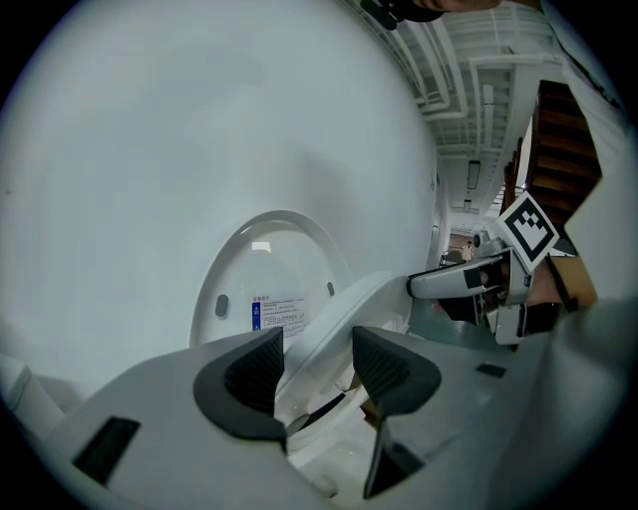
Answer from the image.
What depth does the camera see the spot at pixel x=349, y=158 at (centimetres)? roughly 48.8 cm
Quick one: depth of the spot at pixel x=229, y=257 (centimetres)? roughly 24.8 cm
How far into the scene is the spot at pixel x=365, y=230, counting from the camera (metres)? roughly 0.620 m
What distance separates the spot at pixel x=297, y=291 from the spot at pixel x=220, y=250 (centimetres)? roughly 19.6 cm
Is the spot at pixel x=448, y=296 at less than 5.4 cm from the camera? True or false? false
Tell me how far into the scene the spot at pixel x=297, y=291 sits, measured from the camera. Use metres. roughly 0.349 m
